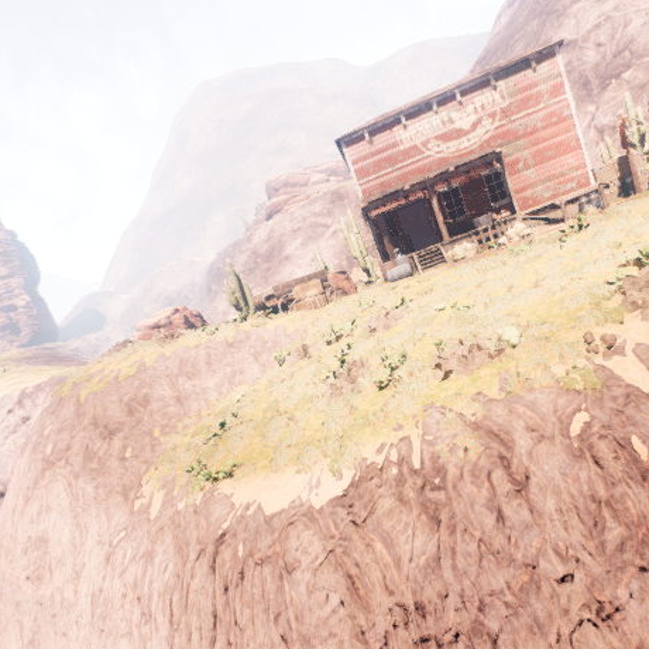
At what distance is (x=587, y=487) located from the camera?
5.97 metres

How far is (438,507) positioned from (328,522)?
192 cm

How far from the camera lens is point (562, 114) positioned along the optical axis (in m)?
20.4

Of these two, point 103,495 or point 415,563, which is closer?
point 415,563

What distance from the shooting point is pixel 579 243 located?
476 inches

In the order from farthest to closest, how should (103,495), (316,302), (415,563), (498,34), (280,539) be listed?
(498,34), (316,302), (103,495), (280,539), (415,563)

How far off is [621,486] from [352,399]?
553cm

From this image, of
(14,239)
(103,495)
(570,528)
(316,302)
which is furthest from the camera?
(14,239)

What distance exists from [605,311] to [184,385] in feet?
42.3

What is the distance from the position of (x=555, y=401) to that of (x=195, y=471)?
317 inches

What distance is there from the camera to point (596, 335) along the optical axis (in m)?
7.83

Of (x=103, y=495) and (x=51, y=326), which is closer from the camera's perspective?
(x=103, y=495)

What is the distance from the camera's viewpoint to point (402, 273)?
1873cm

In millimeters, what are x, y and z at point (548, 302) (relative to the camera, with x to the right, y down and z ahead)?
(5008, -461, 9939)

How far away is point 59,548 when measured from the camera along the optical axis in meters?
11.6

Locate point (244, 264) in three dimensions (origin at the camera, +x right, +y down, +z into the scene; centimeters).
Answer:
(-1047, -773, 6161)

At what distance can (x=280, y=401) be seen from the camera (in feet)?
42.0

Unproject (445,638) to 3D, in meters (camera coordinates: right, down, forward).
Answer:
(1.72, 4.46, 5.98)

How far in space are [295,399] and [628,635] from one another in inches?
336

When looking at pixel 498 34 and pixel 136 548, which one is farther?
pixel 498 34

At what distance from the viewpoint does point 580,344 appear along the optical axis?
7718 mm

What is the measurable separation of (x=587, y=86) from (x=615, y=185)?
27537 mm

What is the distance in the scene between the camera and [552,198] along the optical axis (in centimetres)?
2078
